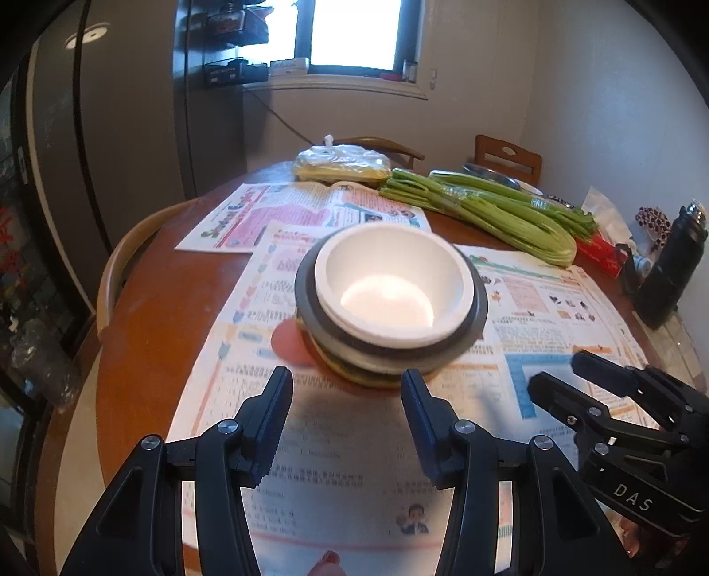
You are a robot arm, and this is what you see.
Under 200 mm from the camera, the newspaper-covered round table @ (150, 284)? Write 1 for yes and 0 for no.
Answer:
0
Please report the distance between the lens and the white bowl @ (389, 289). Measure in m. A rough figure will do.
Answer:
From the lens, the white bowl @ (389, 289) is about 0.23 m away.
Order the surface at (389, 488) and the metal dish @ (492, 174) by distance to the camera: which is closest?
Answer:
Of the surface at (389, 488) and the metal dish @ (492, 174), nearest the camera position is the surface at (389, 488).
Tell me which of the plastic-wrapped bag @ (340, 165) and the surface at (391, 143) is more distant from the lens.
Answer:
Between the plastic-wrapped bag @ (340, 165) and the surface at (391, 143), the one lying at greater depth is the surface at (391, 143).
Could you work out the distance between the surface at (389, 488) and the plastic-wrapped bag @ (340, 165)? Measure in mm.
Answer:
The plastic-wrapped bag @ (340, 165) lies at a distance from the surface at (389, 488) of about 545 mm.
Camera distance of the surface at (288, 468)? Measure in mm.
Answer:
The surface at (288, 468) appears at a camera distance of 157 mm.
